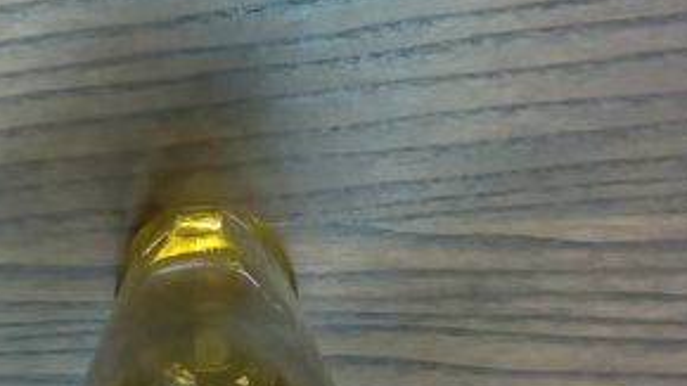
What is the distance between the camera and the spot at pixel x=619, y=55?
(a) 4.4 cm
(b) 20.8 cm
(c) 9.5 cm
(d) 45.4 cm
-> b
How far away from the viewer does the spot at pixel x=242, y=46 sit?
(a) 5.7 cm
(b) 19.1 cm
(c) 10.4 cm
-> b
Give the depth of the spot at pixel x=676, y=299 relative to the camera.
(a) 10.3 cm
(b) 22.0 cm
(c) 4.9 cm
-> b
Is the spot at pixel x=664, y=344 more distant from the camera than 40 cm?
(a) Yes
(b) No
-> b
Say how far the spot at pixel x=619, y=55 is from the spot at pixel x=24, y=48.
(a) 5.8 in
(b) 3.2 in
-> a
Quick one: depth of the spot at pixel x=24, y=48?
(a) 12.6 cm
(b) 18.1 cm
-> b
